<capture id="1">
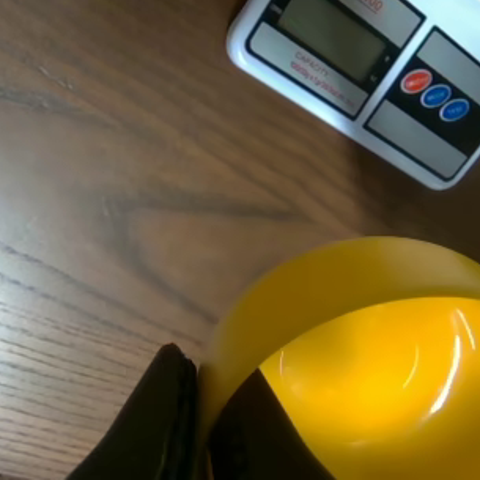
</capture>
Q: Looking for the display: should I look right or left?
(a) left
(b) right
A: (b)
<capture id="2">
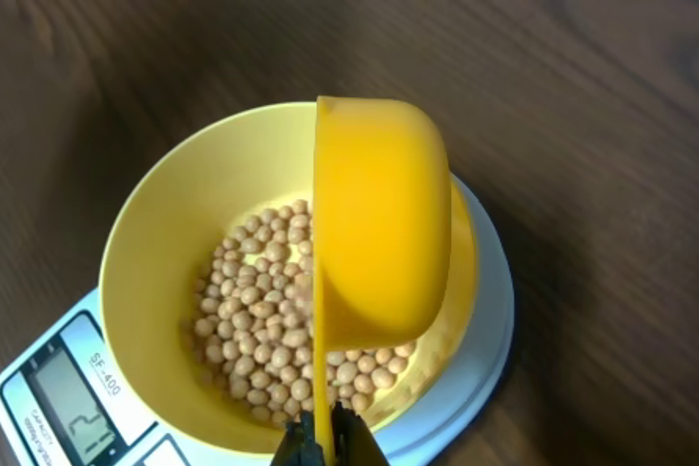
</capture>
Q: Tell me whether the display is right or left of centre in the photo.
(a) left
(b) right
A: (a)
